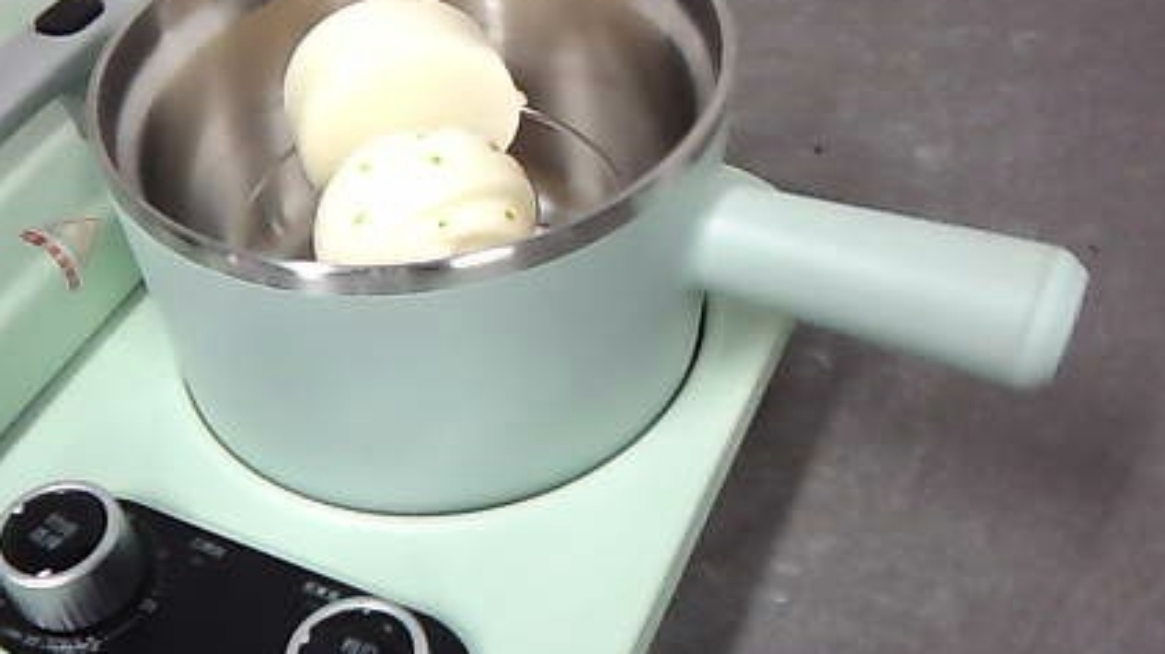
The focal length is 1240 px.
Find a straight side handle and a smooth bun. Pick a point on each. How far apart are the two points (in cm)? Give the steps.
Straight side handle: pixel (890, 277), depth ≈ 27.1 cm
Smooth bun: pixel (390, 67), depth ≈ 33.2 cm
Difference across the image ≈ 12.7 cm
Depth difference = 33.2 − 27.1 = 6.1 cm
Straight-line distance = √(difference across the image² + depth difference²) = √(12.7² + 6.1²) = 14.1 cm
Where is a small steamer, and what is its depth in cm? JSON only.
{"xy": [448, 351], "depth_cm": 27.4}
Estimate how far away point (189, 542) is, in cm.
32.1
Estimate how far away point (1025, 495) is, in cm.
36.9
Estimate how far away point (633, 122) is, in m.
0.333
